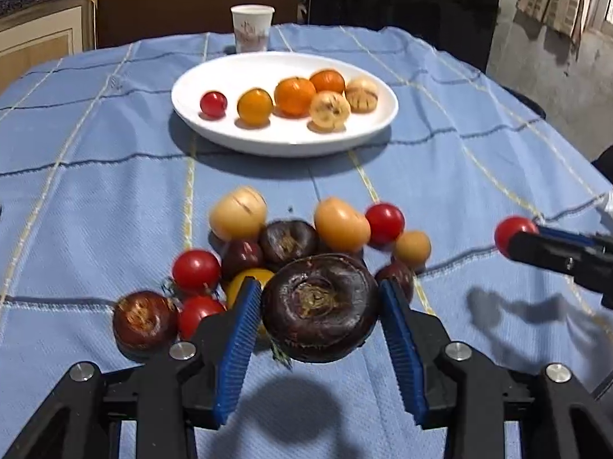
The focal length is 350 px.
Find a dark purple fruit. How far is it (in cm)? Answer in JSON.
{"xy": [319, 306], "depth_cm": 11.1}
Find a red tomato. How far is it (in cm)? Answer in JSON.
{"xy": [385, 217], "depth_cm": 24.7}
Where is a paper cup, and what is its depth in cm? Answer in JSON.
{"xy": [250, 17], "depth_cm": 49.3}
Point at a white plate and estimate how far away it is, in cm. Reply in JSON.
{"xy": [232, 75], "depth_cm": 42.8}
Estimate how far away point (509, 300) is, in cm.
22.5
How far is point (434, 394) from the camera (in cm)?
6.5
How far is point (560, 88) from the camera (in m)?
1.275
